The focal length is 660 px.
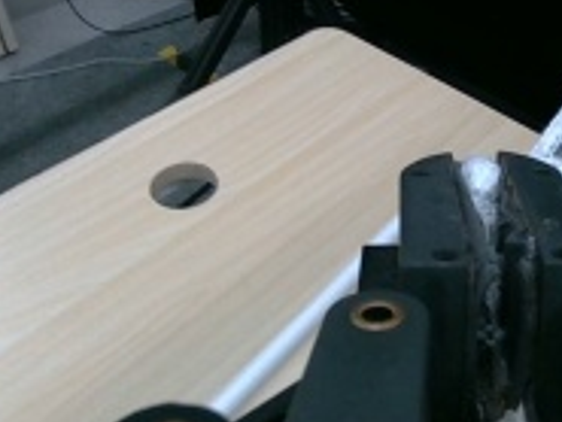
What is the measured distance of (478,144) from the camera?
54.2cm

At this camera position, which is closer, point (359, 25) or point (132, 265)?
point (132, 265)

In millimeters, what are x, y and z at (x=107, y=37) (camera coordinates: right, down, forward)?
(-420, -434, 1739)

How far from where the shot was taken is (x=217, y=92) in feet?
1.961

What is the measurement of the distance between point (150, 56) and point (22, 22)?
1.159 ft

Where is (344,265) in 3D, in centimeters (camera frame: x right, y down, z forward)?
(4.5, 3.8, 46.2)

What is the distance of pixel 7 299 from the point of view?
45.9 centimetres

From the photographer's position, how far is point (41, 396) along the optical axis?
16.25 inches

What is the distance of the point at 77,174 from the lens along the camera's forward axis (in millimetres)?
534

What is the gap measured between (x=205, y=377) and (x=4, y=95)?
134.7 cm

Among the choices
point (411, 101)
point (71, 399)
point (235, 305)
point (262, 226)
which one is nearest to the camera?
point (71, 399)

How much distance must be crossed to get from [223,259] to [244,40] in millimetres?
1337

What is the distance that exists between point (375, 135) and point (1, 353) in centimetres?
30.4

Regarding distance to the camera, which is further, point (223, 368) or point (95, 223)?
point (95, 223)

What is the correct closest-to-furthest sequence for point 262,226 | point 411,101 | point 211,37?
point 262,226 → point 411,101 → point 211,37

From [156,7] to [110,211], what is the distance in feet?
4.760

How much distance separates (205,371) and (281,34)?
126.7 centimetres

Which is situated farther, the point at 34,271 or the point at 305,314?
the point at 34,271

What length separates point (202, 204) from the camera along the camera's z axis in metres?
0.509

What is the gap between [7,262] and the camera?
0.479 meters

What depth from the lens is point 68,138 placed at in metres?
1.500

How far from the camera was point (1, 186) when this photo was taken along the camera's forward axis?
1405mm

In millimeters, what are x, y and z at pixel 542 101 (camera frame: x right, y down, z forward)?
(524, -219, 1250)
